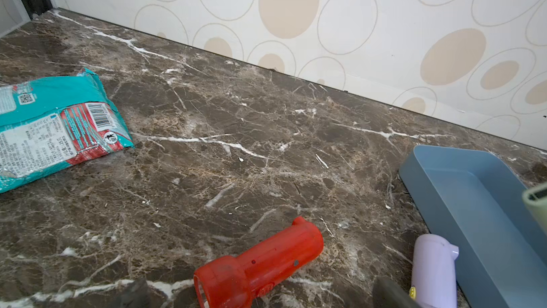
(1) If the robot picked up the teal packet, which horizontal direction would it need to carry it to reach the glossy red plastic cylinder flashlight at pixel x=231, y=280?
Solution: right
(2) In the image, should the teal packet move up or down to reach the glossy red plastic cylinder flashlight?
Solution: down
